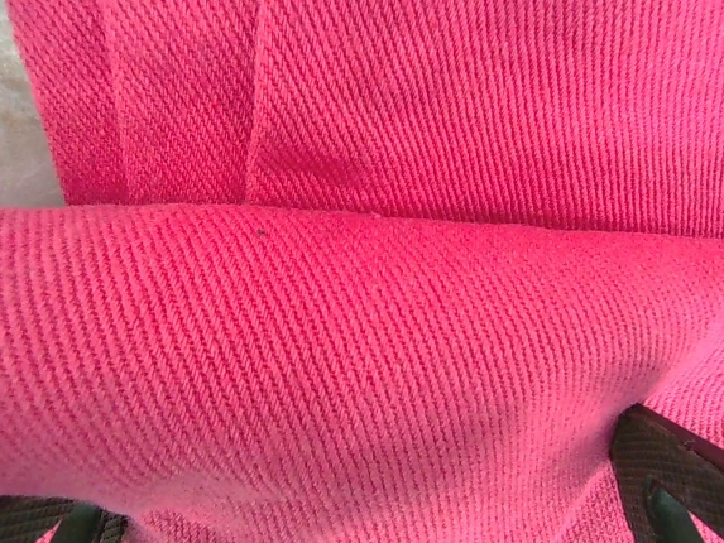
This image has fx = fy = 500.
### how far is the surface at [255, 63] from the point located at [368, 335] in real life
49 mm.

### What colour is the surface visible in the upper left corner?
It is a pale greyish beige.

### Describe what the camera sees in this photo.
A close-up of bright pinkish-red fabric fills nearly the whole view, with a raised fold running across it and seams near the upper left. Dark gripper parts show at the bottom left and lower right corners, pressing into the cloth. A small patch of pale surface is visible at the upper left.

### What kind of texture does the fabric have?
It has a woven texture of fine, closely spaced ribbed lines, like twill.

